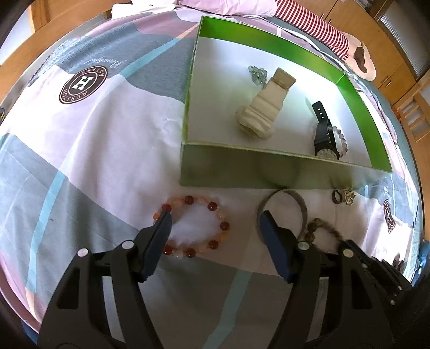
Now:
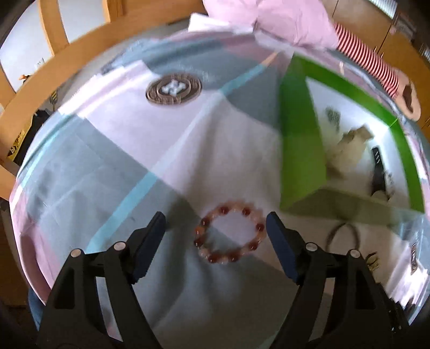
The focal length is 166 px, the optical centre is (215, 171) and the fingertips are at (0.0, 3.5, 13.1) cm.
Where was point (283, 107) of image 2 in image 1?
[188, 74]
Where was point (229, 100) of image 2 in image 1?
[129, 79]
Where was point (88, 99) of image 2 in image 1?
[17, 115]
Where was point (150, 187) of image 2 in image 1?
[60, 186]
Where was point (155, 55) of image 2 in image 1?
[69, 56]
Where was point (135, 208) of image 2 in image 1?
[52, 209]
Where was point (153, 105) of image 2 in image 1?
[65, 105]
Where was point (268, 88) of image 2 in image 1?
[177, 59]
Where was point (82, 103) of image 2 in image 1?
[12, 121]
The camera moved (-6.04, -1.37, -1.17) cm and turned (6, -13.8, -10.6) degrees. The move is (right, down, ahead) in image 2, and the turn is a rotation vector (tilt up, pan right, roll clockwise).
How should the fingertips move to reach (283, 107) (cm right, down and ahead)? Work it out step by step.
Match in image 1: (188, 74)
Lens distortion: too large to triangulate
Estimated depth ≈ 20.3 cm
Right of the camera ≈ 9.4 cm
Down from the camera ≈ -8.7 cm
Offset = (right, down, depth) − fingertips = (9.4, -8.7, 20.3) − (0.0, 3.5, 13.1) = (9.4, -12.2, 7.2) cm
Between the fingers? no
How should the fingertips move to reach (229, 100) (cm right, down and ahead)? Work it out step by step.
Match in image 1: (129, 79)
Lens distortion: too large to triangulate
Estimated depth ≈ 20.6 cm
Right of the camera ≈ 1.9 cm
Down from the camera ≈ -9.5 cm
Offset = (right, down, depth) − fingertips = (1.9, -9.5, 20.6) − (0.0, 3.5, 13.1) = (1.9, -13.0, 7.5) cm
Between the fingers? no
